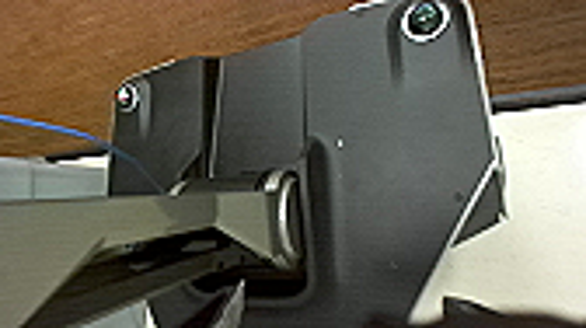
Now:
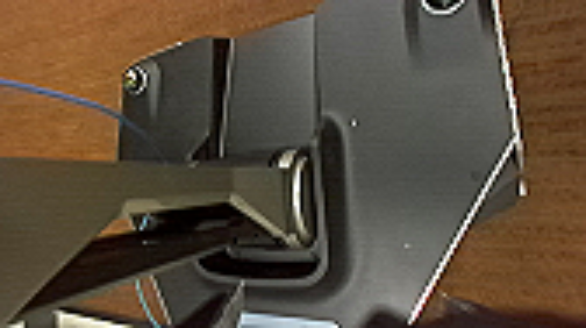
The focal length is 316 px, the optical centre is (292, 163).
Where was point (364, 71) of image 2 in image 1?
[350, 93]
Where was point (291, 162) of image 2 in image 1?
[277, 184]
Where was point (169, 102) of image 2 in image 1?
[159, 121]
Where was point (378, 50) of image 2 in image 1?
[363, 73]
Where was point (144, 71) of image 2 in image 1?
[136, 89]
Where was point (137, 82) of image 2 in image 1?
[129, 99]
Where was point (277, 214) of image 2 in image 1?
[263, 236]
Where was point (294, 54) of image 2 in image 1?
[283, 74]
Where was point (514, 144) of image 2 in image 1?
[493, 166]
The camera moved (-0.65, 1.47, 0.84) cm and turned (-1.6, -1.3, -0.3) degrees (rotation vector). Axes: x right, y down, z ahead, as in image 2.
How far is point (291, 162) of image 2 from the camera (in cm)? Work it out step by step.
Same point in image 1: (277, 184)
Lens distortion: small
With the camera's turn undone = (277, 184) rotated by (1.6, 1.3, 0.3) degrees = (284, 175)
Shift in y = 175 − 162 = 13 px
Pixels from centre = 175 − 163 = 12 px
Depth = (focal length × move down − pixels from centre × move ahead) / shift = (316 × 1.47 − 12 × 0.84) / 13 = (464.52 − 10.08) / 13 = 454.44 / 13 = 35.0 cm
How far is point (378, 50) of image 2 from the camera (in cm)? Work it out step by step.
Same point in image 1: (363, 73)
Lens distortion: small
With the camera's turn undone = (363, 73) rotated by (1.6, 1.3, 0.3) degrees = (372, 63)
Shift in y = 63 − 50 = 13 px
Pixels from centre = 63 − 163 = -100 px
Depth = (focal length × move down − pixels from centre × move ahead) / shift = (316 × 1.47 − (-100) × 0.84) / 13 = (464.52 − (-84)) / 13 = 548.52 / 13 = 42.2 cm
